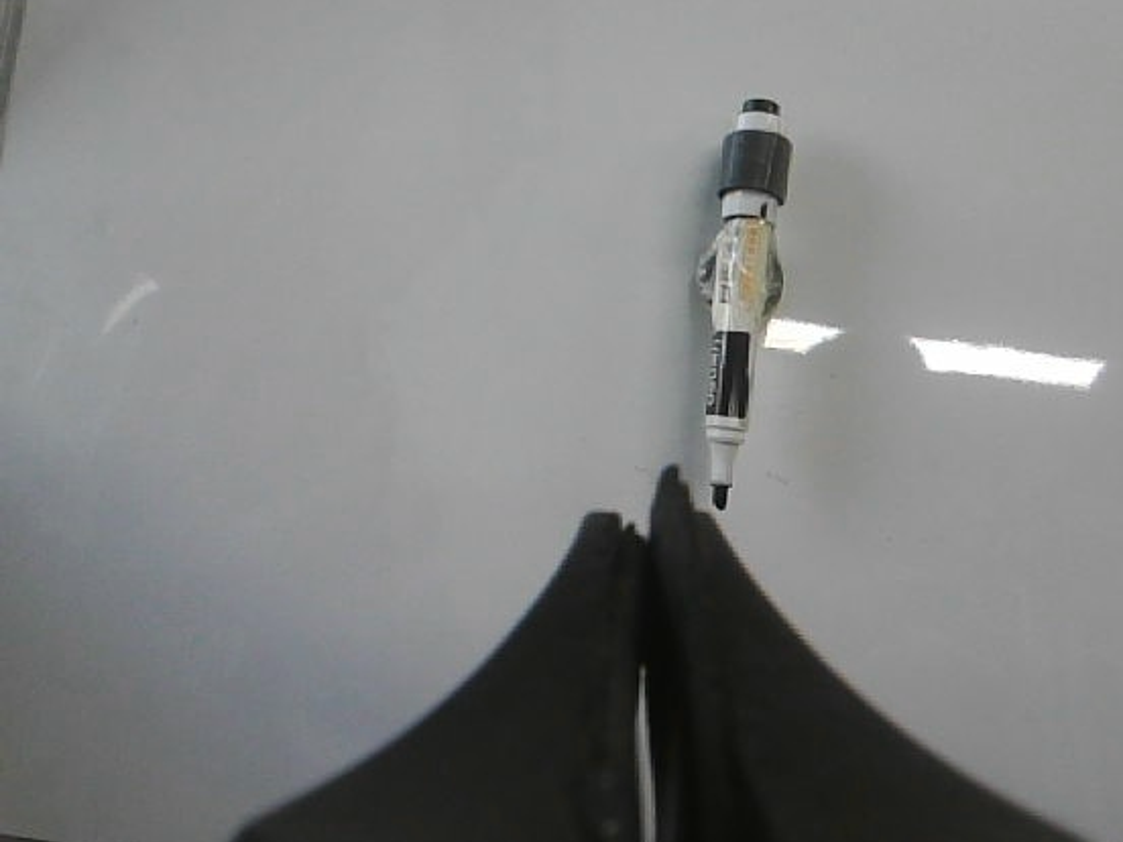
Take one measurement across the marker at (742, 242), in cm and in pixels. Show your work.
Actual span: about 14.1 cm
Opposite edges: (725, 505), (752, 99)
Span in the image = sqrt((752 - 725)^2 + (505 - 99)^2) = 407 px
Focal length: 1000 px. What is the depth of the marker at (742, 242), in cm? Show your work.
Distance from the camera = focal length * actual span / span in the image = 1000 * 14.1 / 407 = 34.6 cm
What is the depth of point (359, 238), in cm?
37.5
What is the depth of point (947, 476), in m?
0.354
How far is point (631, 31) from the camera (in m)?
0.374
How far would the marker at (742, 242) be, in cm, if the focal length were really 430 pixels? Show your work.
Distance from the camera = focal length * actual span / span in the image = 430 * 14.1 / 407 = 14.9 cm
